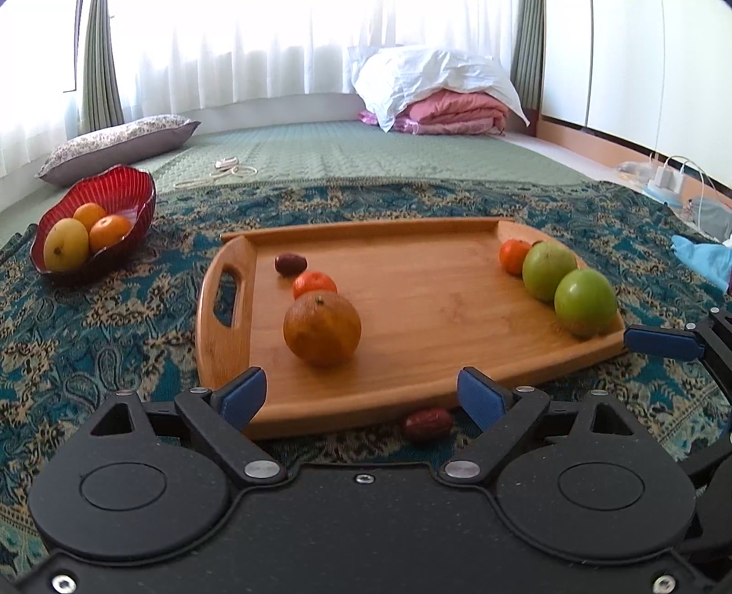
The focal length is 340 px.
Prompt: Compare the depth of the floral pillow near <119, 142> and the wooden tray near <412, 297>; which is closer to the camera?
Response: The wooden tray is closer.

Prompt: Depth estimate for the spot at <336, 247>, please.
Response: Roughly 0.385 meters from the viewpoint.

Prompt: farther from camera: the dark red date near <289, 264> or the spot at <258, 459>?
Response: That would be the dark red date near <289, 264>.

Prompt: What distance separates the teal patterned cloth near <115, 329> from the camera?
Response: Around 0.262 meters.

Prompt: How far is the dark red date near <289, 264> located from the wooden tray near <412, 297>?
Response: roughly 0.121 meters

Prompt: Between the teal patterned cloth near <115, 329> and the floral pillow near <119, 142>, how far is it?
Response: Around 1.106 meters.

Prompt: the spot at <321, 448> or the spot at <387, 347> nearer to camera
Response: The closer one is the spot at <321, 448>.

